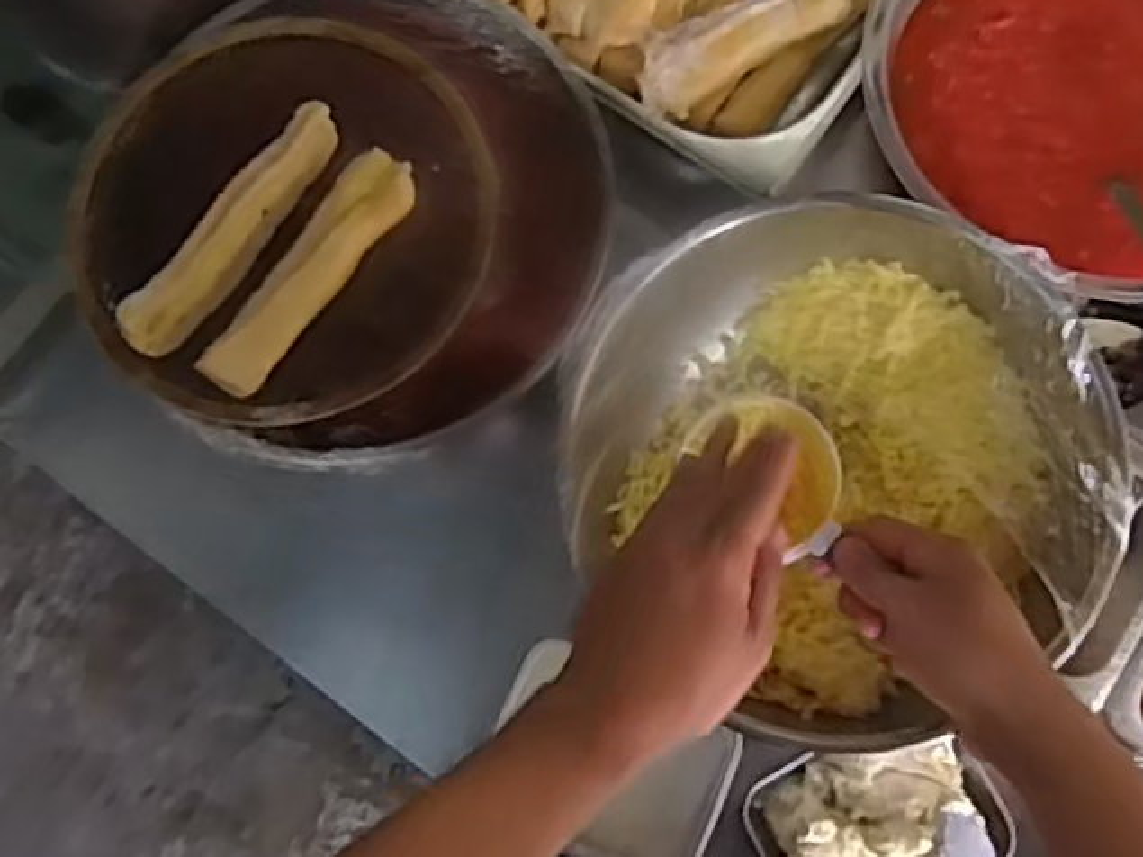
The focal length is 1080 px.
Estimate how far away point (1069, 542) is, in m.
0.587
